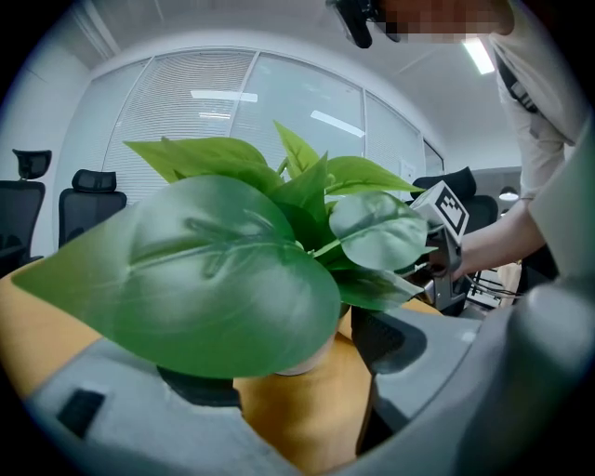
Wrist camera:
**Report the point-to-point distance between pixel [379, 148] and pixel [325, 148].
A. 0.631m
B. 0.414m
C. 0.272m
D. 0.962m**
A. 0.631m

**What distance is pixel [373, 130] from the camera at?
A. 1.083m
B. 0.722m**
A. 1.083m

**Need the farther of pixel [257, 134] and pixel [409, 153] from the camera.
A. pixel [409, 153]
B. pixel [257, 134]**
A. pixel [409, 153]

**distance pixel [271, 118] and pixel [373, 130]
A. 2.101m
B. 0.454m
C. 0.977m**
C. 0.977m

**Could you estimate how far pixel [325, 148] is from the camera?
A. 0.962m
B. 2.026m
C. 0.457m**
A. 0.962m

